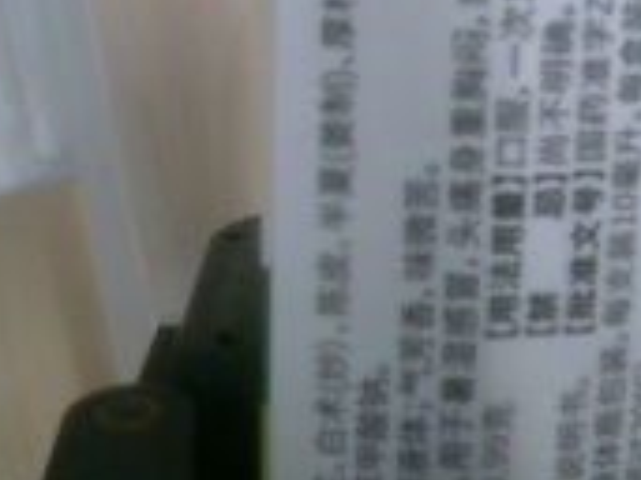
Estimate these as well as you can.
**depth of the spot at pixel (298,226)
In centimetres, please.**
6.1 centimetres

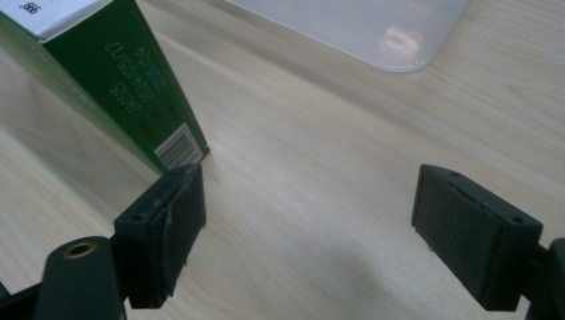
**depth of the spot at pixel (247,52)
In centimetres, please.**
20.2 centimetres

